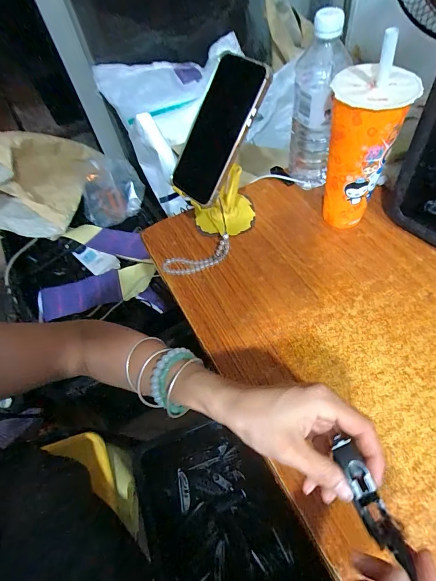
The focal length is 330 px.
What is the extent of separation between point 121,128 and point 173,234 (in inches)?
27.08

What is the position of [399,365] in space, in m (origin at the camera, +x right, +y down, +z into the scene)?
(0.202, 0.084, 0.353)

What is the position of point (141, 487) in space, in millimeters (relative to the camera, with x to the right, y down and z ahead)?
(-152, 399, 660)

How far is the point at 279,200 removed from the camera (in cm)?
52.4

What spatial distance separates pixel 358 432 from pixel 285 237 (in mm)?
314

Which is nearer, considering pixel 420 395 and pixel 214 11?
pixel 420 395

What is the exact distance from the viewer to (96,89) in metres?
0.944

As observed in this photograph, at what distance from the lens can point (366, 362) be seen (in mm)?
360

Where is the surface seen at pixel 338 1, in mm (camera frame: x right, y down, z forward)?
(434, -1026, 1218)

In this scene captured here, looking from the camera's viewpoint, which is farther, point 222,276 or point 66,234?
point 66,234

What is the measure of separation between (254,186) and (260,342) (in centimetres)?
28.0

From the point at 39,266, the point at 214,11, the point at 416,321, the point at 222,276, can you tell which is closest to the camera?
the point at 416,321

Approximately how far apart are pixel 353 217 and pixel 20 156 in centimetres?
95.8

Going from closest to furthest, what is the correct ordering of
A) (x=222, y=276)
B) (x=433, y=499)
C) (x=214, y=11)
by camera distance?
(x=433, y=499) → (x=222, y=276) → (x=214, y=11)

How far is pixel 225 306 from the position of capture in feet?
1.392

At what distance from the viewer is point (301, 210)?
50.3 centimetres

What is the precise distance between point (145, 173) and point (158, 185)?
55mm

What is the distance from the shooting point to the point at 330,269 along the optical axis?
0.440 metres

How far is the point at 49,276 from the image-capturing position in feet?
3.120

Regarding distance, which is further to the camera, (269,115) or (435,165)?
(269,115)

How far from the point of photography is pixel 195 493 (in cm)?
66.0

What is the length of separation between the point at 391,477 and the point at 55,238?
962 mm

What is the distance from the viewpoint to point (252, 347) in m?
0.389
